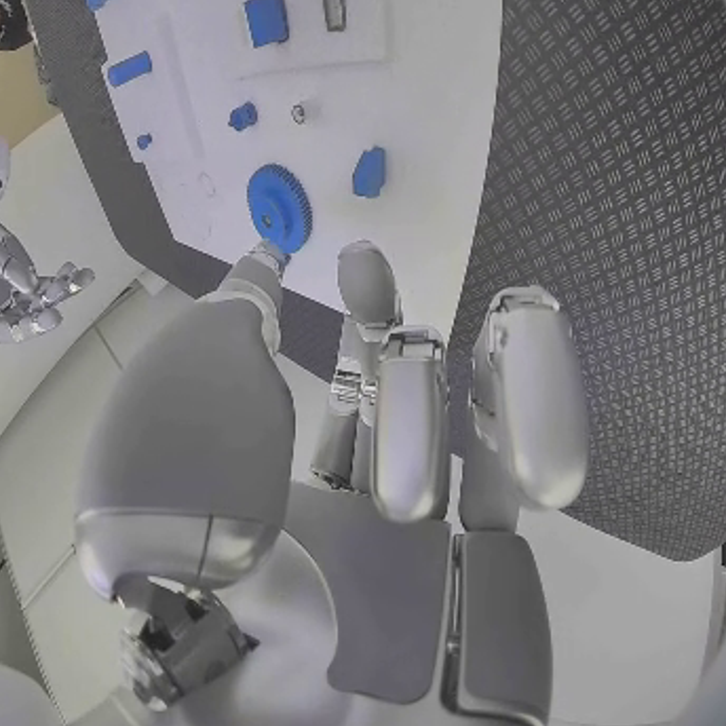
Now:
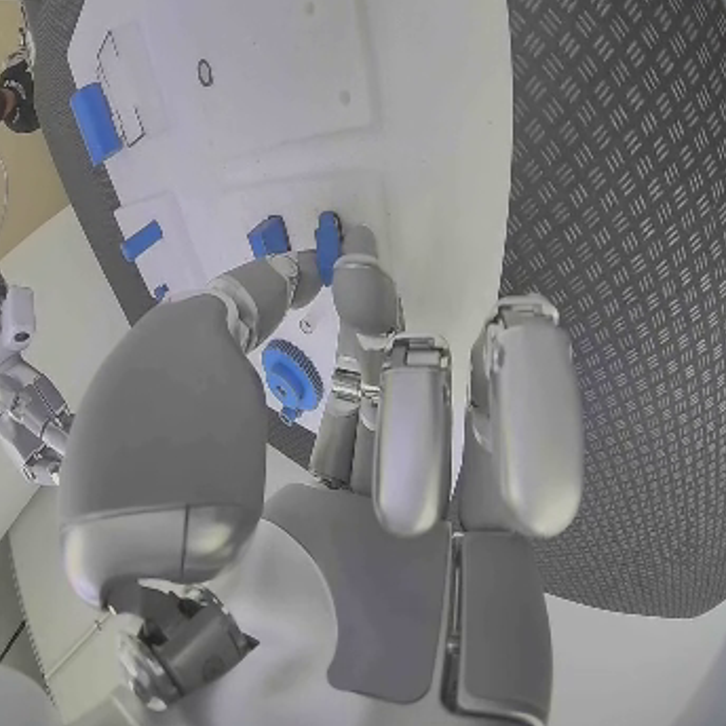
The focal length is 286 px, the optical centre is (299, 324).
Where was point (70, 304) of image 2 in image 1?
[51, 220]
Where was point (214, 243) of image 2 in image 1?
[206, 59]
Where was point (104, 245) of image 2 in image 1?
[88, 128]
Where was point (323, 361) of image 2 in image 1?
[315, 179]
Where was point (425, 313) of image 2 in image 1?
[428, 83]
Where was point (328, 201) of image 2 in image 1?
out of view
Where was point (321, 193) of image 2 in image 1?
out of view
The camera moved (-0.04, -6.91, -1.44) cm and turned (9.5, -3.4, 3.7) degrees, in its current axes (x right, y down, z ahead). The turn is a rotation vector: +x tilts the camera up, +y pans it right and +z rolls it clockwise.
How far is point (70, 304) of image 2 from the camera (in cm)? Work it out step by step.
Match in image 1: (51, 220)
Lens distortion: too large to triangulate
Estimated depth ≈ 127.6 cm
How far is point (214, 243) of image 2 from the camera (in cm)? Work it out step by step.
Match in image 1: (206, 59)
Lens distortion: too large to triangulate
Estimated depth ≈ 20.6 cm
